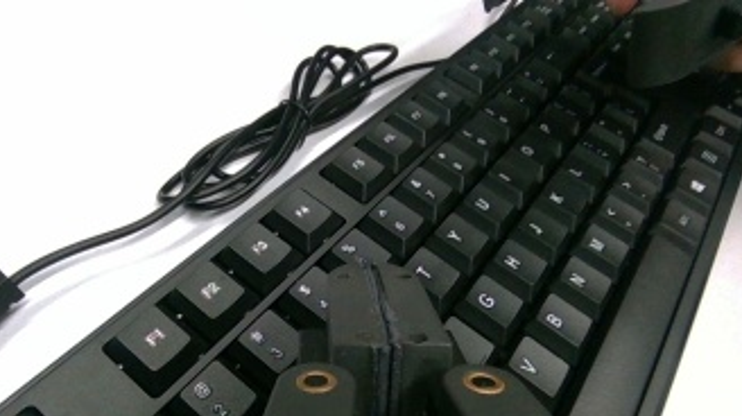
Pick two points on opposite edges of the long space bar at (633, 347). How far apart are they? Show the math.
Physical size ≈ 1.6 cm
Edge pixels: (606, 337), (657, 357)
Size in the image = √((657 − 606)² + (357 − 337)²) = 55 px
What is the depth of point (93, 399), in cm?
11.2
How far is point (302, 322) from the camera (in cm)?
13.3
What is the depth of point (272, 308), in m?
0.133
